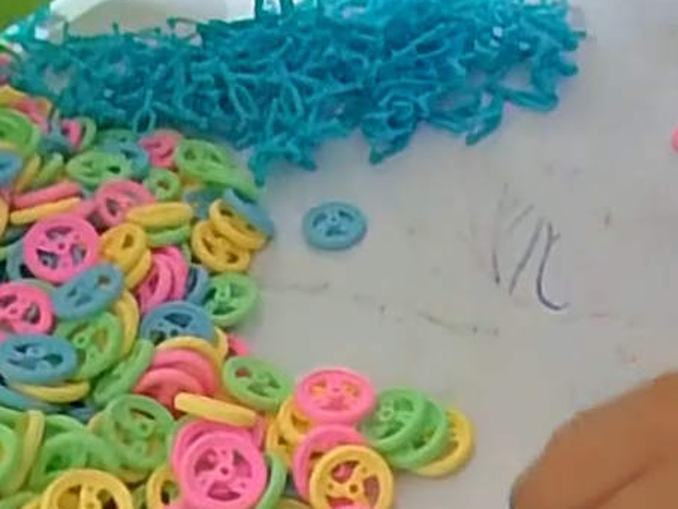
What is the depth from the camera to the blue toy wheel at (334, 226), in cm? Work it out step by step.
Edge pixels: (301, 226), (367, 226)
True size parallel to the image plane ≈ 3.1 cm
Apparent size = 367 − 301 = 66 px
Focal length ≈ 960 px
Depth = focal length × true size ÷ apparent size = 960 × 3.1 ÷ 66 = 45.1 cm
